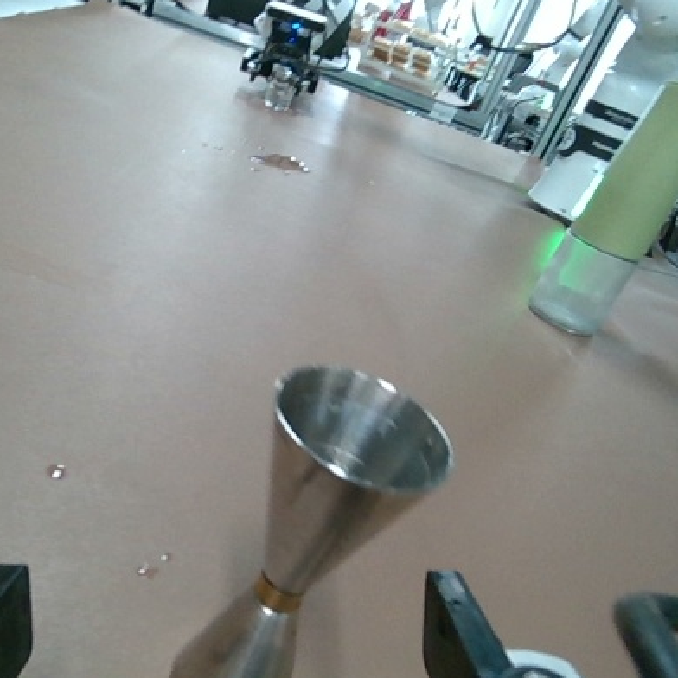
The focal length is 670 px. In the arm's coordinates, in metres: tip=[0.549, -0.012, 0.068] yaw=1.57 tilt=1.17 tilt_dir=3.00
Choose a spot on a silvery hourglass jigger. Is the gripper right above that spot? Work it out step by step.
Silvery hourglass jigger: pixel (312, 569)
Going straight down, the gripper lands: below the picture
Error right in the picture ≈ 0.023 m
Error up in the picture ≈ 0.017 m
Picture right, in the arm's axes = (cos(yaw), sin(yaw)) = (cos(1.57), sin(1.57)) = (0.001, 1.000)
Picture up, in the arm's axes = (-sin(yaw), cos(yaw)) = (-1.000, 0.001)
Move = error right × picture right + error up × picture up = 0.023 × (0.001, 1.000) + 0.017 × (-1.000, 0.001) = (-0.017, 0.023) m
Target = tip + move = (0.549, -0.012) + (-0.017, 0.023) = (0.532, 0.011) m
Length of the move = √((-0.017)² + 0.023²) = 0.029 m
Lined up (within 0.02 m)? 0.029 ≥ 0.02, so no
